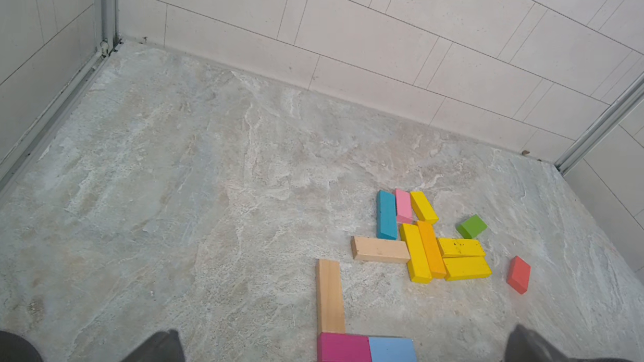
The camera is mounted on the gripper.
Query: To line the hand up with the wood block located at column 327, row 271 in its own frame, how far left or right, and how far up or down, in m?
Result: 0.024 metres to the left and 0.241 metres down
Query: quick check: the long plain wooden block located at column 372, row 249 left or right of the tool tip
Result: right
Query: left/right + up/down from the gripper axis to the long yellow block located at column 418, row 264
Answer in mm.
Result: 103 millimetres to the right and 283 millimetres down
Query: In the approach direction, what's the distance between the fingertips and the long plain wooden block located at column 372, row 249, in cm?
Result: 31.0 centimetres
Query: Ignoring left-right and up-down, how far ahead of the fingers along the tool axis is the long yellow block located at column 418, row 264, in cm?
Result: 31.3 centimetres
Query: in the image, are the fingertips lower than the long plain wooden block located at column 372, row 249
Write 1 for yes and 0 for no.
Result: 1
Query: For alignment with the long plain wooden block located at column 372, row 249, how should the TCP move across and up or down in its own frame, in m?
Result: 0.037 metres to the right and 0.254 metres down
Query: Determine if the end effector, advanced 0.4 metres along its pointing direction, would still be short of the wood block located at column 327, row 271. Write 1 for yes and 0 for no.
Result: 0
